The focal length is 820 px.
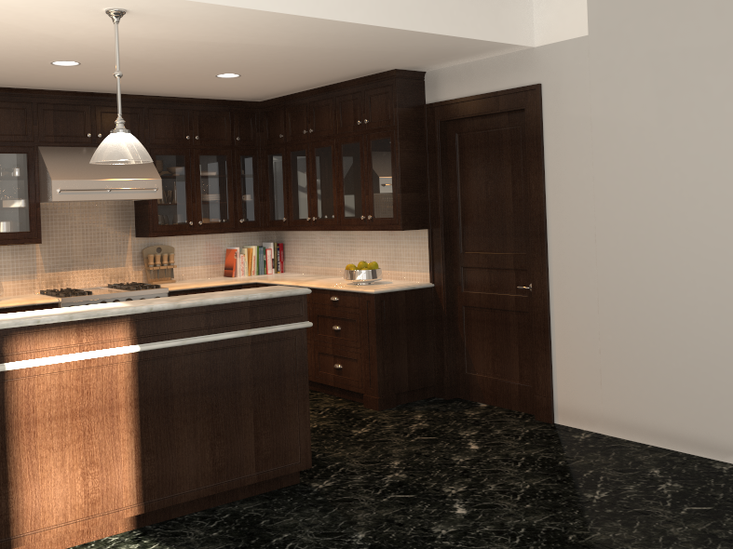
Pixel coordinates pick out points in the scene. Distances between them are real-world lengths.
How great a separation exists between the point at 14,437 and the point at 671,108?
13.0 ft

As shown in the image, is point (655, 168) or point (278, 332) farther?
point (655, 168)

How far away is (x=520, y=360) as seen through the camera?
20.0 feet

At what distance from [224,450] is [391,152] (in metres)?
2.95

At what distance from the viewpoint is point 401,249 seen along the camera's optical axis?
6.85 metres

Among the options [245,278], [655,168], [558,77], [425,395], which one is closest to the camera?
[655,168]

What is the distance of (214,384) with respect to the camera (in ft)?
13.9

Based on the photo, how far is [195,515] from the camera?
4.24 metres

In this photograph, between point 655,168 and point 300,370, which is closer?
point 300,370

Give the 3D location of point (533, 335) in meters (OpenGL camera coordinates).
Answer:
(1.18, -0.43, -5.96)

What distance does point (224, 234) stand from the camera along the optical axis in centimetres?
797

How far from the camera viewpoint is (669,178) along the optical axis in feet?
16.2

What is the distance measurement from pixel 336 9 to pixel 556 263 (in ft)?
7.60

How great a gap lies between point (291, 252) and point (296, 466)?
3771 mm

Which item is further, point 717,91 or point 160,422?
point 717,91

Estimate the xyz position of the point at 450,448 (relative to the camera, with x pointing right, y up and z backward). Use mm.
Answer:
(523, -1083, -5283)

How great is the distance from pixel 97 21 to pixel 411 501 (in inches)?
120

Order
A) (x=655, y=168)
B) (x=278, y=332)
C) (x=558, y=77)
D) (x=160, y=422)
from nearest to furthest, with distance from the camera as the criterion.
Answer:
(x=160, y=422) → (x=278, y=332) → (x=655, y=168) → (x=558, y=77)

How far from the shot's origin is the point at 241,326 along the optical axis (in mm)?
4325

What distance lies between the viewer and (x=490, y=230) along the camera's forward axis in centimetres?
620

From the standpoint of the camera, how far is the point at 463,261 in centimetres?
643

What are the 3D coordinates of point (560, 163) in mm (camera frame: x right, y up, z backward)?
(1302, 751, -5542)

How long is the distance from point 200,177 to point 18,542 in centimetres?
432
